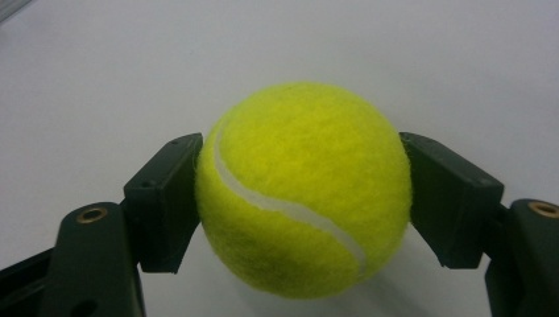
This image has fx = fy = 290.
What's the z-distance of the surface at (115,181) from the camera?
The range from the camera to the surface at (115,181) is 16.6 cm.
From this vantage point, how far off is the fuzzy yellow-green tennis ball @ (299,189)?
The fuzzy yellow-green tennis ball @ (299,189) appears at a camera distance of 7.0 cm.
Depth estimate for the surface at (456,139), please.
The surface at (456,139) sits 14.5 cm from the camera.
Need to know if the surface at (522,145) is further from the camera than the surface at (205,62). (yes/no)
no
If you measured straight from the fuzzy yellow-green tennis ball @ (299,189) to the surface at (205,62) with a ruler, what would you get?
The direct distance between the fuzzy yellow-green tennis ball @ (299,189) and the surface at (205,62) works out to 15.6 cm.
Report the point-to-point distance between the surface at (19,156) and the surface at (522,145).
In the real scene, the surface at (19,156) and the surface at (522,145) are separated by 29.7 cm, point to point.
